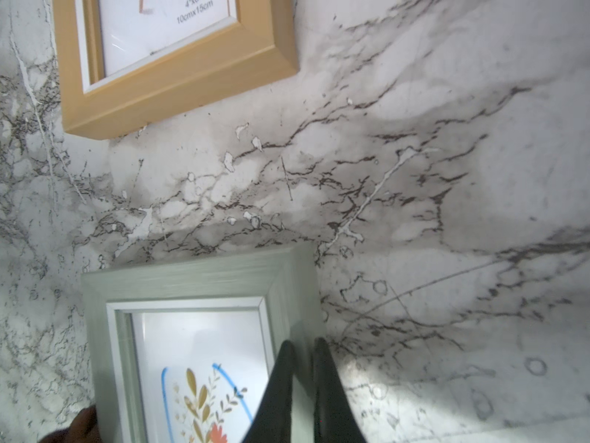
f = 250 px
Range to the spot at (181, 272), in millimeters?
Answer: The spot at (181, 272) sits about 114 millimeters away.
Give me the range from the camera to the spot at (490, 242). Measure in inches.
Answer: Roughly 3.2 inches.
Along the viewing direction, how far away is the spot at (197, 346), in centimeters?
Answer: Its depth is about 12.5 centimeters.
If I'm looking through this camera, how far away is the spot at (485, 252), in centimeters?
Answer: The camera is 8.1 centimeters from the spot at (485, 252).
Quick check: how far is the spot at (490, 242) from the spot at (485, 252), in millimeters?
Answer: 3 millimeters
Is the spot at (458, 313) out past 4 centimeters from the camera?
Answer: yes
